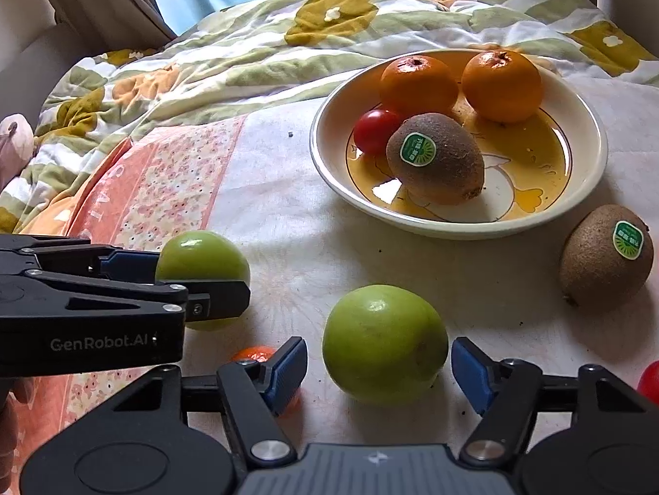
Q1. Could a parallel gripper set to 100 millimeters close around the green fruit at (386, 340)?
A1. Yes

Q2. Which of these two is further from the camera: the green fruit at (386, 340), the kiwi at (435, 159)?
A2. kiwi

